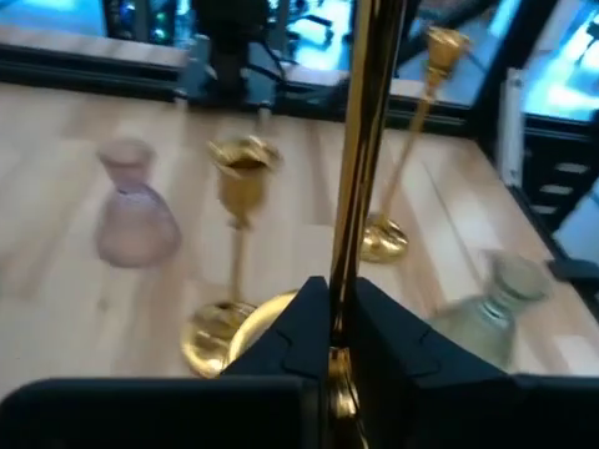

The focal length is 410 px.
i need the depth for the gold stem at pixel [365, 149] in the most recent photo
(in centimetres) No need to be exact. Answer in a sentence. From the lens, the gold stem at pixel [365, 149] in the most recent photo is about 7 centimeters away.
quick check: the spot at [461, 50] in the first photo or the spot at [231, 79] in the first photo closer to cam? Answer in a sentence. Between the spot at [461, 50] in the first photo and the spot at [231, 79] in the first photo, the one that comes first in depth is the spot at [461, 50] in the first photo.
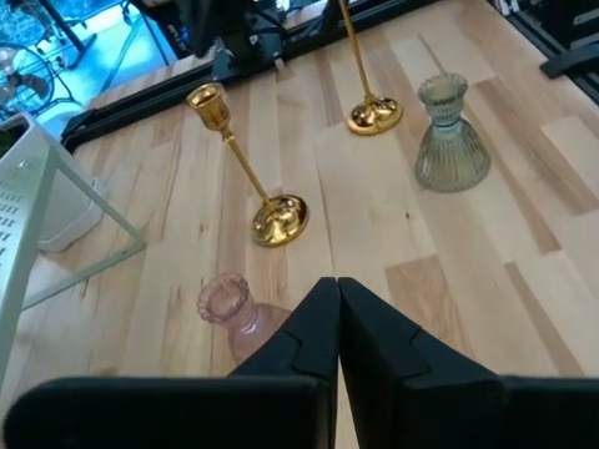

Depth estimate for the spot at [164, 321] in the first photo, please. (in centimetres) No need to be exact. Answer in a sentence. The spot at [164, 321] in the first photo has a depth from the camera of 31 centimeters.
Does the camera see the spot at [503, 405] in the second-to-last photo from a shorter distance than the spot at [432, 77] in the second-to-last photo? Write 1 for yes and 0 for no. 1
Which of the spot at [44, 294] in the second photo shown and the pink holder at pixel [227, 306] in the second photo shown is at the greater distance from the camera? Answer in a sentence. Of the spot at [44, 294] in the second photo shown and the pink holder at pixel [227, 306] in the second photo shown, the more remote from the camera is the spot at [44, 294] in the second photo shown.
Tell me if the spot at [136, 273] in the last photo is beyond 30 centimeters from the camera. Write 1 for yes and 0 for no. 1
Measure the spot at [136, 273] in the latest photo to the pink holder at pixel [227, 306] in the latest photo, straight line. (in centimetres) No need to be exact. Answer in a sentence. As the crow flies, the spot at [136, 273] in the latest photo to the pink holder at pixel [227, 306] in the latest photo is 25 centimeters.
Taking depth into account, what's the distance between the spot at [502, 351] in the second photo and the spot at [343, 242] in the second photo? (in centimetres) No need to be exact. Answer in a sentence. The actual distance between the spot at [502, 351] in the second photo and the spot at [343, 242] in the second photo is close to 17 centimeters.
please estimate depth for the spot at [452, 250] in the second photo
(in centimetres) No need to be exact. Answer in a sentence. The spot at [452, 250] in the second photo sits 35 centimeters from the camera.
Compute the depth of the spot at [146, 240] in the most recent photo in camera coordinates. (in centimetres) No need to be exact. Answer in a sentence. The camera's distance to the spot at [146, 240] in the most recent photo comes out to 52 centimeters.
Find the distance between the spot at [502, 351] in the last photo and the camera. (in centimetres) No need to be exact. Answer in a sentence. The spot at [502, 351] in the last photo lies at roughly 29 centimeters from the camera.
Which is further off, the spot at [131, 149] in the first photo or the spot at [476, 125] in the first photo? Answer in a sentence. Seen from the camera, of the spot at [131, 149] in the first photo and the spot at [476, 125] in the first photo the further one is the spot at [476, 125] in the first photo.
